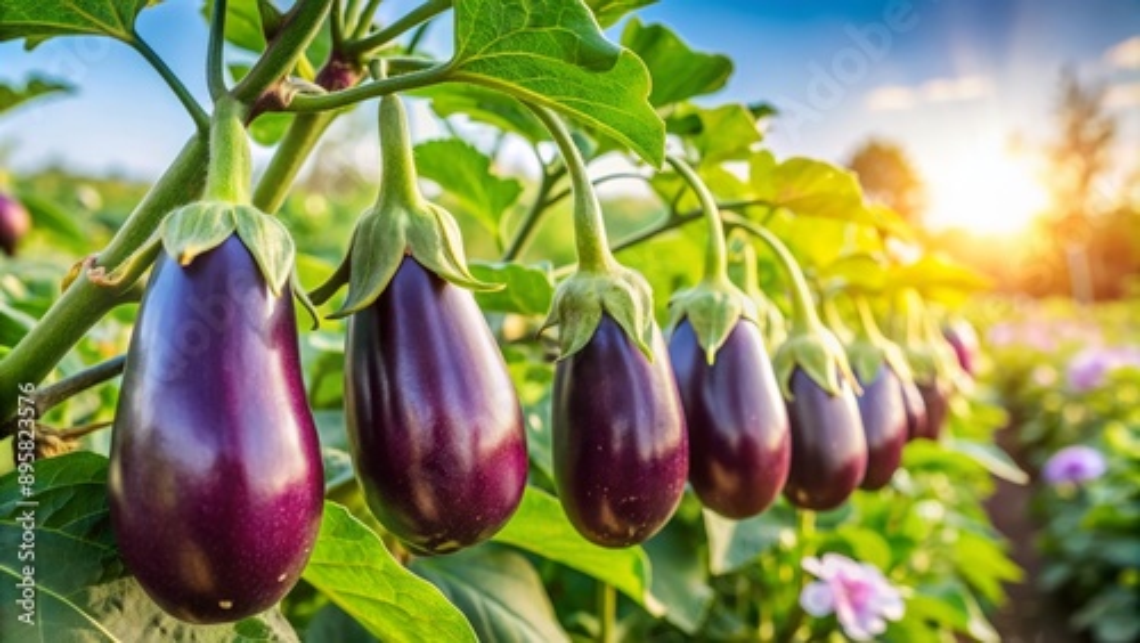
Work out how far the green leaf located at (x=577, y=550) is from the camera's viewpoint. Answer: About 93.3 cm.
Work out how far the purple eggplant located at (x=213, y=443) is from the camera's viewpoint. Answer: About 55.8 cm.
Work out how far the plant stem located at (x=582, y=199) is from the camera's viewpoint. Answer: About 75.4 cm.
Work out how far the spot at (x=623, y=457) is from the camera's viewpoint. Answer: About 70.2 cm.
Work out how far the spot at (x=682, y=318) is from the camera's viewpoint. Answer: About 83.9 cm.
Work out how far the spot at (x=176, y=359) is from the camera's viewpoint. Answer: About 56.5 cm.
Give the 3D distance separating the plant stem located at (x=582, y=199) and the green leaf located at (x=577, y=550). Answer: Around 25.2 cm.
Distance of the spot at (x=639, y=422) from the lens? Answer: It's roughly 70.6 cm from the lens.
